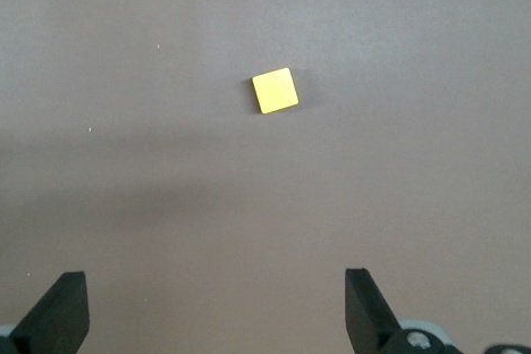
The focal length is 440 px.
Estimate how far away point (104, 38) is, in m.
0.61
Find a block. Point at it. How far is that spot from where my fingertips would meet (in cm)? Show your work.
Where the fingertips would meet: pixel (216, 277), depth ≈ 16.4 cm
Block: pixel (275, 91), depth ≈ 58.4 cm
Forward = object depth - fingertip depth = 58.4 - 16.4 = 42.0 cm
Right of the fingertips ≈ 5.0 cm
Down from the fingertips ≈ -9.4 cm
Total distance = √(forward² + right² + down²) = √(42.0² + 5.0² + (-9.4)²) = 43.3 cm
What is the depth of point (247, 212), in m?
0.64
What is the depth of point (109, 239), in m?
0.64
